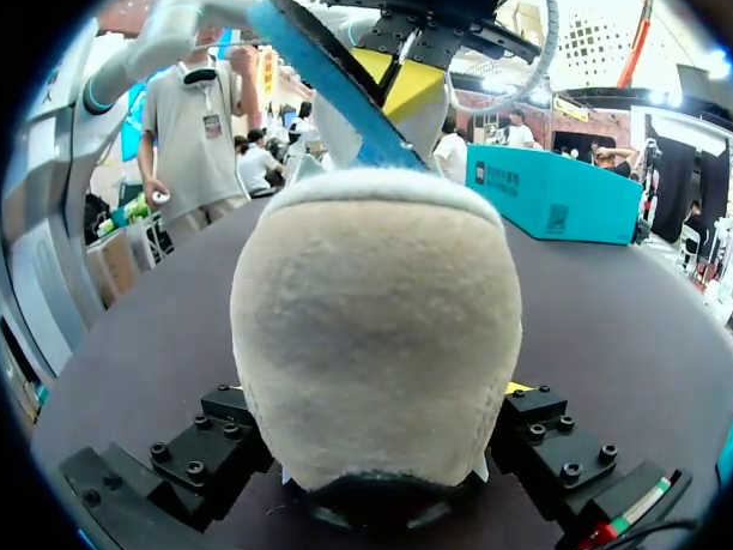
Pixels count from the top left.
Could you check which is nearer to the camera, the spot at (270, 157) or the spot at (238, 195)? Answer: The spot at (238, 195)
Give me the depth of the spot at (559, 243). Answer in inches. Answer: Approx. 12.4 inches
camera to the spot at (539, 368) distance pls
Answer in inches. Answer: Approx. 5.2 inches
Taking depth into account, what's the distance between the spot at (559, 243) and the spot at (238, 195) in inches? Answer: Approx. 40.5 inches
Depth to the spot at (477, 255), please. Answer in inches. Answer: Approx. 1.7 inches
Between the spot at (573, 277) and the spot at (295, 122), which is at greater depth? Answer: The spot at (295, 122)
Straight-line distance, the spot at (477, 255) to the spot at (573, 277) in inches? Answer: Approx. 11.4 inches
